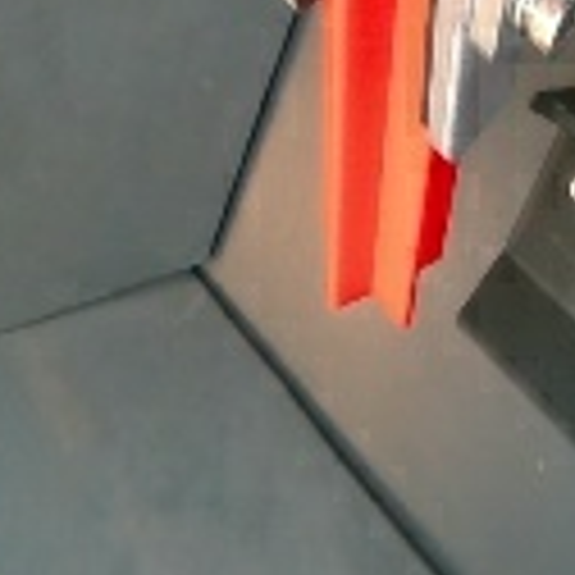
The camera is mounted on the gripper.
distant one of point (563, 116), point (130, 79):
point (130, 79)
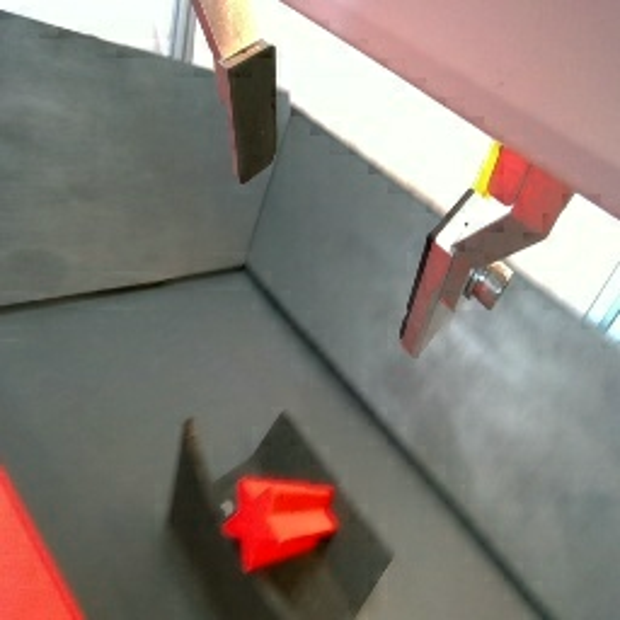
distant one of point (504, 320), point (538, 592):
point (504, 320)
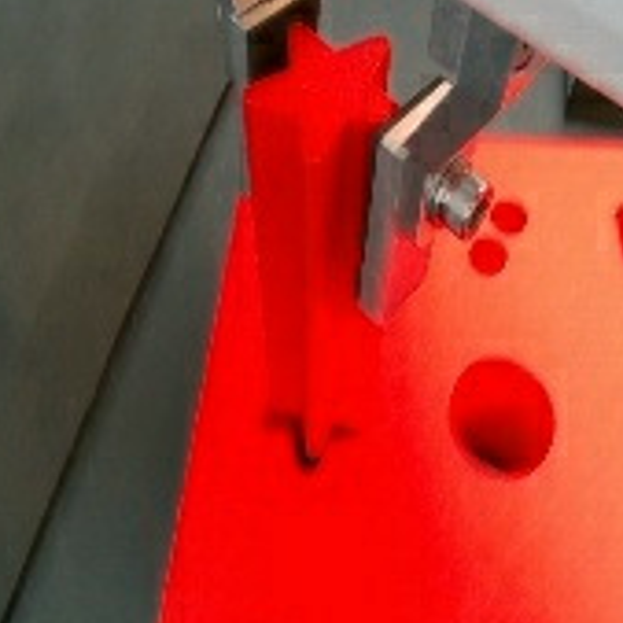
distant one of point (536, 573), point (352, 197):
point (536, 573)
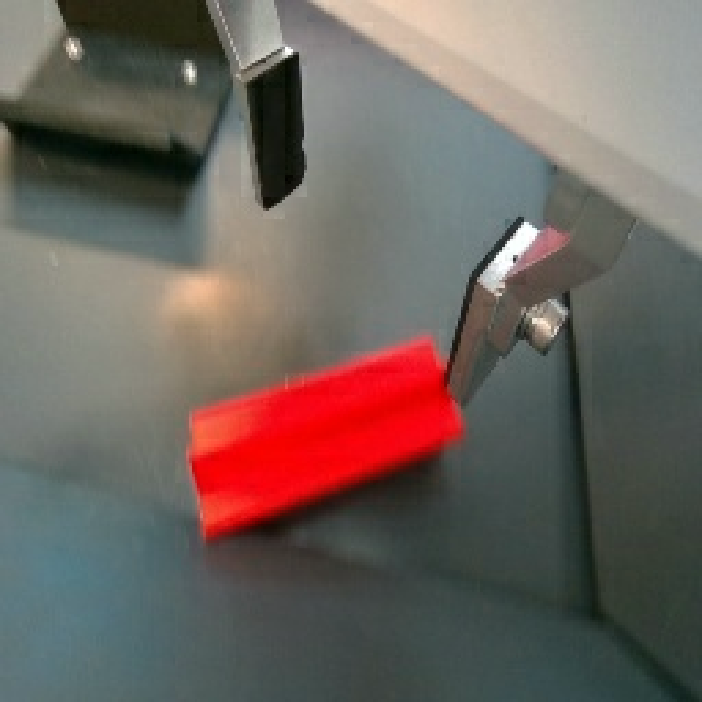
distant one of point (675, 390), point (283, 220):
point (283, 220)
